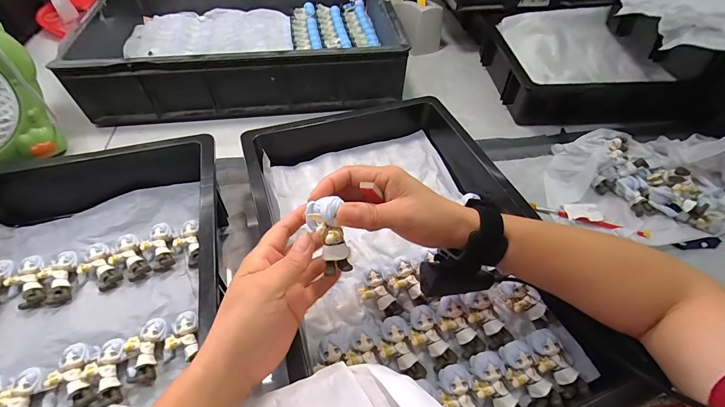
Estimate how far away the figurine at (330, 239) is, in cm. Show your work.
Edges: (322, 197), (333, 275)
Actual size ≈ 6.3 cm
Size in the image = √((333 − 322)² + (275 − 197)²) = 79 px
Focal length ≈ 330 px
Depth = focal length × actual size ÷ size in the image = 330 × 6.3 ÷ 79 = 26.3 cm
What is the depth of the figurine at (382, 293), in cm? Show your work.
Edges: (364, 269), (393, 316)
Actual size ≈ 6.2 cm
Size in the image = √((393 − 364)² + (316 − 269)²) = 55 px
Depth = focal length × actual size ÷ size in the image = 330 × 6.2 ÷ 55 = 37.2 cm
